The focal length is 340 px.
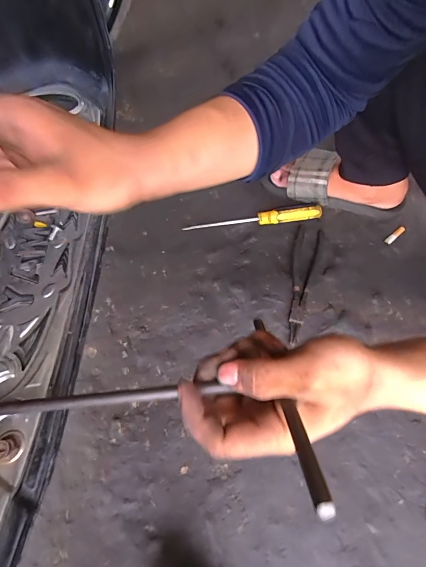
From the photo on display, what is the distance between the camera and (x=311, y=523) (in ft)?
1.451

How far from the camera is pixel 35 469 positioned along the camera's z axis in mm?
218

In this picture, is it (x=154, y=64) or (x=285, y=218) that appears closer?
(x=285, y=218)

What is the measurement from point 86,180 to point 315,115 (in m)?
0.244

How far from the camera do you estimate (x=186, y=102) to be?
831mm

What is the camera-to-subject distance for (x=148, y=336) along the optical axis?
1.851 feet

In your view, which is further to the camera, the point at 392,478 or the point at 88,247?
the point at 392,478

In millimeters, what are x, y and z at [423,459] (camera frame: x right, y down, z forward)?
(296, 248, 481)

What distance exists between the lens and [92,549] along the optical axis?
44.5cm

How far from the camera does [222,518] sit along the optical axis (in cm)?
45.5

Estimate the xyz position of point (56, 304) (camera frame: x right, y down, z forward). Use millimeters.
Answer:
(-128, 17, 281)

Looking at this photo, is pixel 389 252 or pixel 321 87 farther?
pixel 389 252

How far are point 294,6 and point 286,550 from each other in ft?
3.657

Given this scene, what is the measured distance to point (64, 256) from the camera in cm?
30.2

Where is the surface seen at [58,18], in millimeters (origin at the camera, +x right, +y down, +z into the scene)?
(-134, -230, 297)

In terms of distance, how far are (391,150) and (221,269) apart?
323mm

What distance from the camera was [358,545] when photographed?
44.1 cm

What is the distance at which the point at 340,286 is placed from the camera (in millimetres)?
591

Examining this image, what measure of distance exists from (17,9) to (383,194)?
0.550 meters

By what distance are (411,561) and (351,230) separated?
0.495 m

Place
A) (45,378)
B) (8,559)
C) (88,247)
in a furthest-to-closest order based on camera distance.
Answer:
1. (88,247)
2. (45,378)
3. (8,559)

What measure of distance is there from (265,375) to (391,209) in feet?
1.823

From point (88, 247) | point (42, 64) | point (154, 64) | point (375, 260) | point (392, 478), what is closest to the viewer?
point (88, 247)
